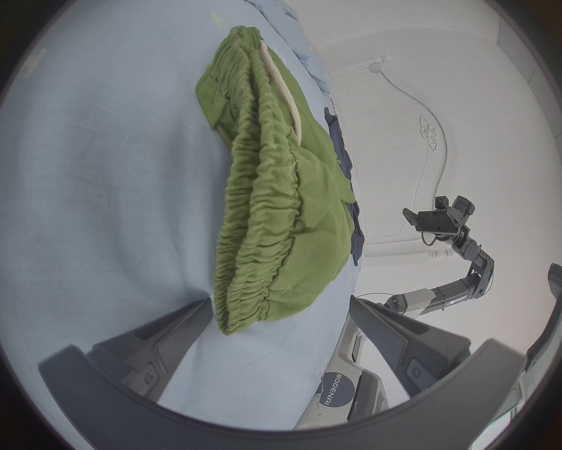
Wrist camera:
### Check whether the distance from the camera to the point at (207, 133) is below 7 centimetres. True or false?
False.

### Give the 3D distance separating the point at (337, 324) and the point at (368, 254). Answer in a sentence.
Taking depth into account, the point at (337, 324) and the point at (368, 254) are 68.3 centimetres apart.

### Which is more close to camera, the point at (369, 110) or the point at (310, 311)? Answer in a sentence.
From the camera's viewpoint, the closer of the point at (369, 110) and the point at (310, 311) is the point at (310, 311).

### Distance from the point at (310, 311) to the point at (356, 286)? Answer in a sentence.
Between the point at (356, 286) and the point at (310, 311), the distance is 52.7 centimetres.

### Guess how far the point at (337, 324) is from the lens. Answer in a sentence.
In this image, the depth of the point at (337, 324) is roughly 30.1 centimetres.

### Depth check: which is nearer the camera, the point at (368, 254) or the point at (194, 116)? Answer in a sentence.
In this photo, of the point at (368, 254) and the point at (194, 116), the one closer to the camera is the point at (194, 116).

### For this image, determine the depth of the point at (356, 286). Answer in a sentence.
The distance between the lens and the point at (356, 286) is 59.6 centimetres.

